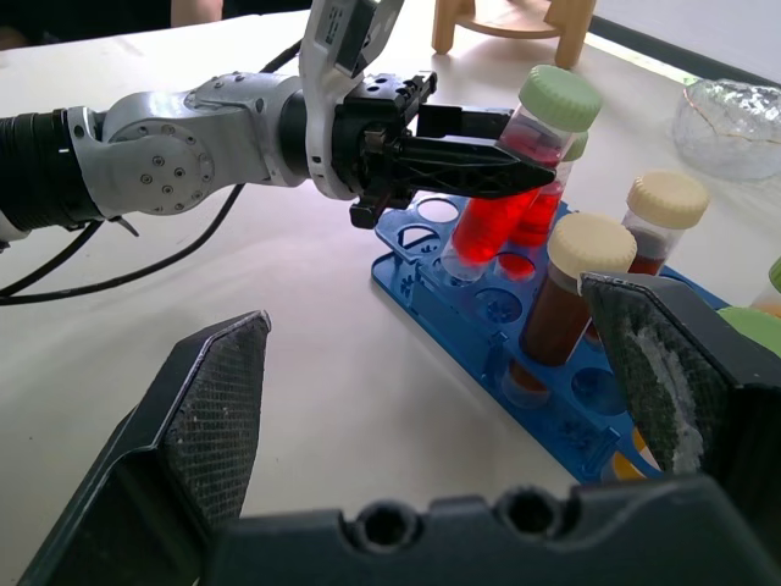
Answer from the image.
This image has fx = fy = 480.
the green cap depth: 20.4 cm
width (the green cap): 3.4 cm
